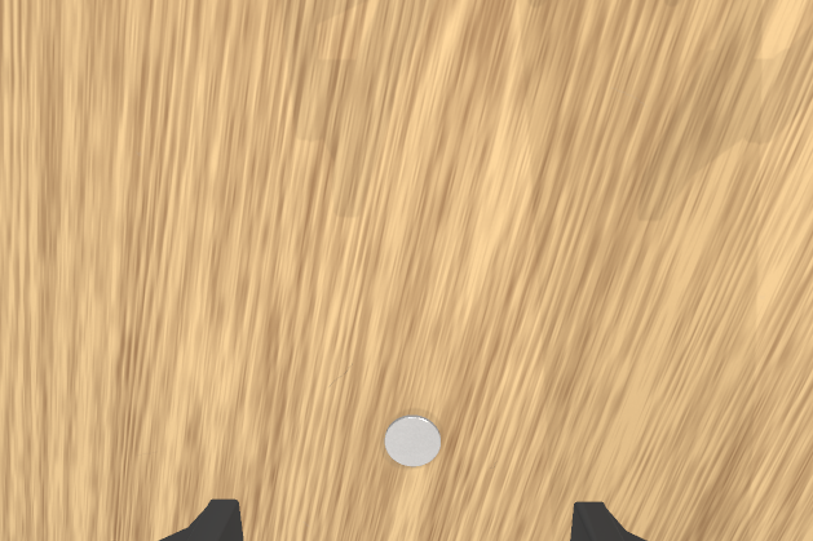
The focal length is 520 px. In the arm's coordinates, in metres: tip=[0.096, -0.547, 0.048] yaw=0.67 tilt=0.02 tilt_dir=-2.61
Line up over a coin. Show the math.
Coin: pixel (412, 440)
Spot straight below the gripper: (409, 417)
Error right in the image: about 0.000 m
Error up in the image: about -0.009 m
Image right, in the arm's axes = (cos(yaw), sin(yaw)) = (cos(0.67), sin(0.67)) = (0.784, 0.621)
Image up, in the arm's axes = (-sin(yaw), cos(yaw)) = (-0.621, 0.784)
Move = error right * image right + error up * image up = 0.000 * (0.784, 0.621) + (-0.009) * (-0.621, 0.784) = (0.006, -0.007) m
Goal = tip + move = (0.096, -0.547) + (0.006, -0.007) = (0.102, -0.554) m
Length of the move = sqrt(0.006^2 + (-0.007)^2) = 0.009 m
Lined up already (within 0.02 m)? 0.009 < 0.02, so yes
